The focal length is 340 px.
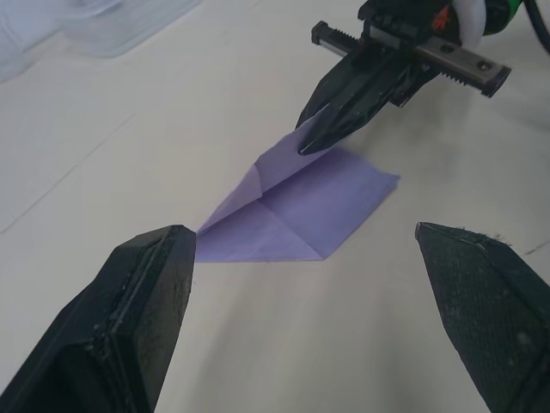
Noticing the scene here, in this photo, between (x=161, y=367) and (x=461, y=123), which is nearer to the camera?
(x=161, y=367)

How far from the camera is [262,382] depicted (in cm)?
15.2

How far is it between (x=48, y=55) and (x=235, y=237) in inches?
20.71

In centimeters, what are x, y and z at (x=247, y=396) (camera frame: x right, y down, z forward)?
(-1.2, 8.4, 14.8)

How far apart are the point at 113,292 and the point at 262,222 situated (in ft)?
0.490

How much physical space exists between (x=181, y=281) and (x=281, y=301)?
100mm

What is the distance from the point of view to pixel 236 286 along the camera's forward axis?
188 millimetres

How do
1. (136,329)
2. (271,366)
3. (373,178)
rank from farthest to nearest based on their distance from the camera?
(373,178) → (271,366) → (136,329)

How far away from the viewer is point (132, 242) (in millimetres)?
79

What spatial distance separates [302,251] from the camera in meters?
0.194

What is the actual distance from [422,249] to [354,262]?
3.40 inches

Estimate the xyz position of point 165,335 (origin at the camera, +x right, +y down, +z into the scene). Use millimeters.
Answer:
(-24, 28, 73)

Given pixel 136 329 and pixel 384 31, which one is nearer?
pixel 136 329

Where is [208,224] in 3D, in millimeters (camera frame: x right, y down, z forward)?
(-40, 11, 202)

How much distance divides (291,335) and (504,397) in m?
0.110

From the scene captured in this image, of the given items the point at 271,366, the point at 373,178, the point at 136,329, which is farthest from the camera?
the point at 373,178

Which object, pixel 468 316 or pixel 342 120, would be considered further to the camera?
pixel 342 120

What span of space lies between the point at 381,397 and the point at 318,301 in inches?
2.06

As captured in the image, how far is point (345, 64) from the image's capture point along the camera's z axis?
19.1cm

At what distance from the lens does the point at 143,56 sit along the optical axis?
43.2 cm

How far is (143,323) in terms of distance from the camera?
0.061m

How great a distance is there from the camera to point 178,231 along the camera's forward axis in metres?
0.085

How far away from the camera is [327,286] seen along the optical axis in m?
0.178
